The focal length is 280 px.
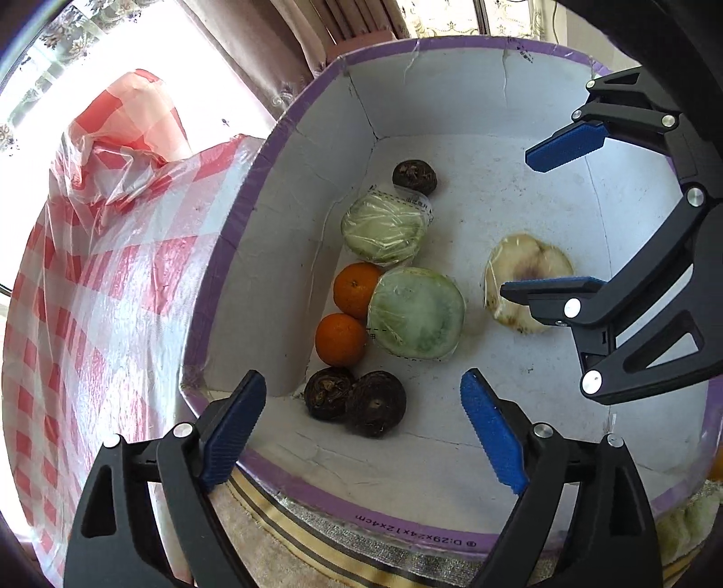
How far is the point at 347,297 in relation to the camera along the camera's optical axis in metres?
0.196

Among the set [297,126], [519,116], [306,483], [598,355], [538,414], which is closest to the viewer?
[598,355]

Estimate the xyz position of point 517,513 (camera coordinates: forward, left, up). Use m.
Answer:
(0.041, -0.034, -0.047)

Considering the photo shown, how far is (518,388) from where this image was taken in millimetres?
161

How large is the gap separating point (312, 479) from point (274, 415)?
70 mm

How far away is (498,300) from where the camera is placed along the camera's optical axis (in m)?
0.160

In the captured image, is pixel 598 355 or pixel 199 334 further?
pixel 199 334

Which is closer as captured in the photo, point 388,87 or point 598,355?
point 598,355

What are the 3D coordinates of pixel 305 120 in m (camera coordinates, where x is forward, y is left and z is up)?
(0.183, 0.045, 0.142)

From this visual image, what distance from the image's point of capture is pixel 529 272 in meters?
0.153

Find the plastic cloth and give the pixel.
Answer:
(91, 271)

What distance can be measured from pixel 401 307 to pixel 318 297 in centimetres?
8.2

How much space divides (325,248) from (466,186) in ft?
0.457

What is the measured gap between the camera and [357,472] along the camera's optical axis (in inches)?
4.26

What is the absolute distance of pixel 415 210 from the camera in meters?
0.199

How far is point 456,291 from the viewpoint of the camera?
0.166 meters

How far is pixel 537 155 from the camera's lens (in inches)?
4.79

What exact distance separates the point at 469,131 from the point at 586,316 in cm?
25.8
